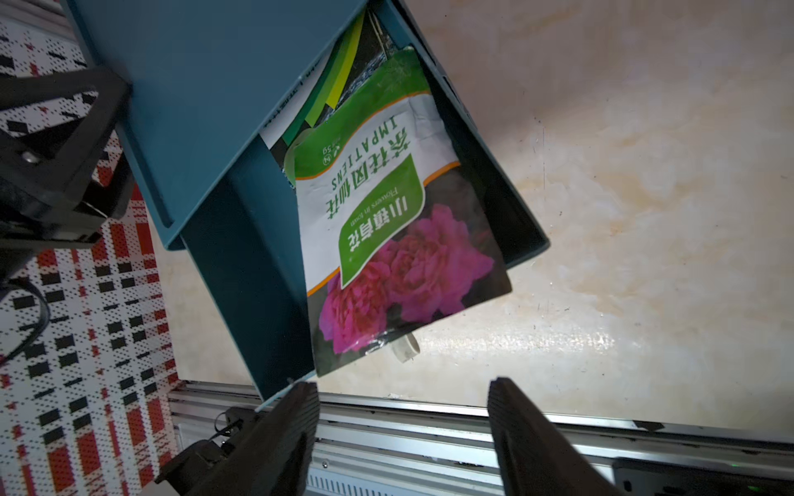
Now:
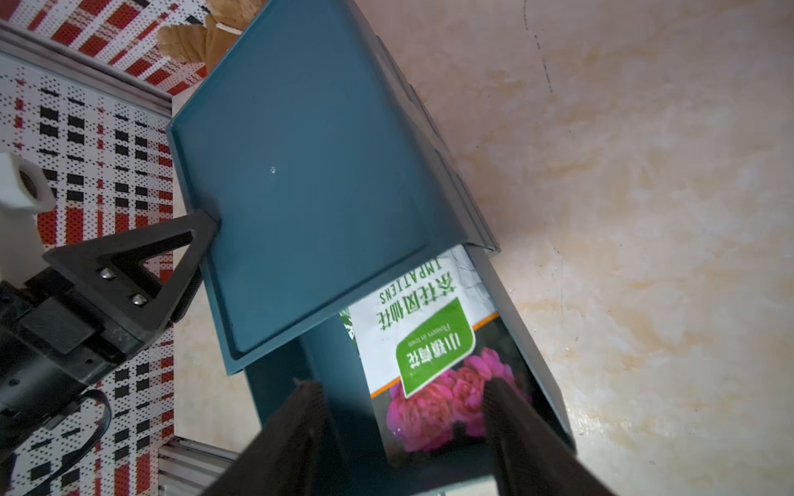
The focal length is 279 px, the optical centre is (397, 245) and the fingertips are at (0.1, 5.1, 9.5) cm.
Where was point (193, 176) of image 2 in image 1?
[94, 36]
